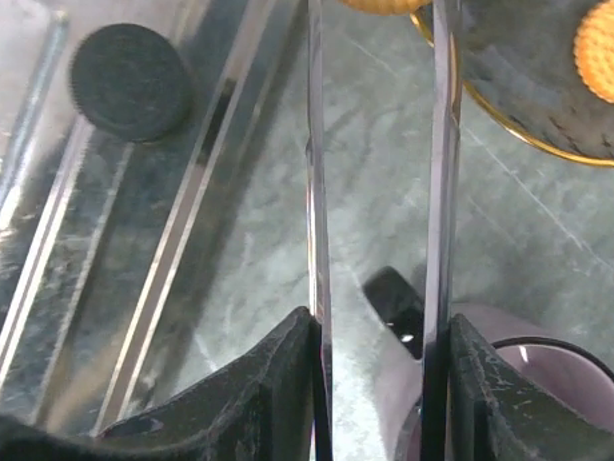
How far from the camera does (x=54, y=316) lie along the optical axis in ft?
0.884

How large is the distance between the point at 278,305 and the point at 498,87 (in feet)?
0.471

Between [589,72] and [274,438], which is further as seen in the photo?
[589,72]

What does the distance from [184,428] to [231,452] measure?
0.013 m

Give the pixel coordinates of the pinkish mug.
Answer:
[538, 378]

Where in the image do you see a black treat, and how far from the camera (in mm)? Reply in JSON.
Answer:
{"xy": [130, 80], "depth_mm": 249}

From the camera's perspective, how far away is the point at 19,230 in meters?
0.267

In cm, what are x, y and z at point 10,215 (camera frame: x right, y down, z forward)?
(-12.3, -0.6, 26.7)

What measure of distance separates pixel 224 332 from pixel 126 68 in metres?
0.118

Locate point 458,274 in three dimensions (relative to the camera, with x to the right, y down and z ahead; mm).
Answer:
(73, 21, 268)

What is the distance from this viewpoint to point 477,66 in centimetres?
25.9

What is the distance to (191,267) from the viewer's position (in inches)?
10.53

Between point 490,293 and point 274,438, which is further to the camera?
point 490,293

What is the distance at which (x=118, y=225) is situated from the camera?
10.50 inches

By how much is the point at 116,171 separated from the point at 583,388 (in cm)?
20.9

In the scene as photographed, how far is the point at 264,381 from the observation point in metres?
0.097

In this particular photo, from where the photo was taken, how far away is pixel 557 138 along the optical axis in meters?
0.261

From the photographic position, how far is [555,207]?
0.266 meters

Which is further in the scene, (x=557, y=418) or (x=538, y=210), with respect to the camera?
(x=538, y=210)
